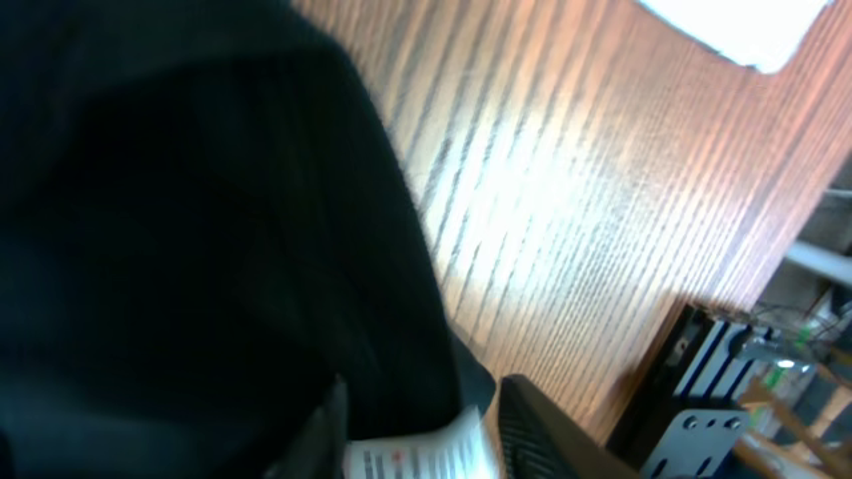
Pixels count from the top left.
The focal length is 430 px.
Q1. Should the end effector go left or right so it's aligned with the smeared black cloth garment at (229, 339)? Answer in JSON.
A1. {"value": "left"}

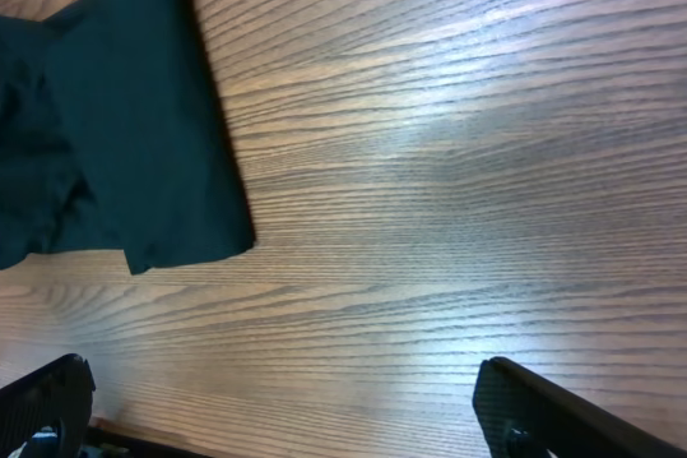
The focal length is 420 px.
Q2. Should the end effector go left or right so it's aligned with the smeared black cloth garment at (55, 143)? Answer in JSON.
A2. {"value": "left"}

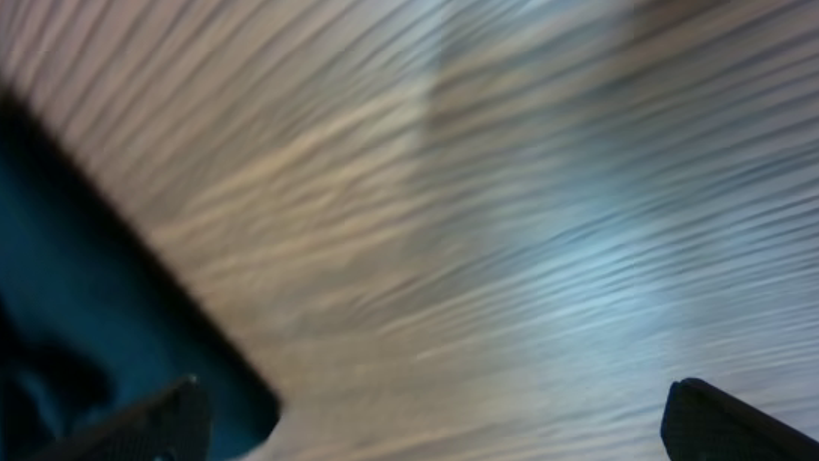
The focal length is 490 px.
Q3. Should the end effector go left or right so it's aligned with the smeared black cloth garment at (85, 330)? Answer in JSON.
A3. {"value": "left"}

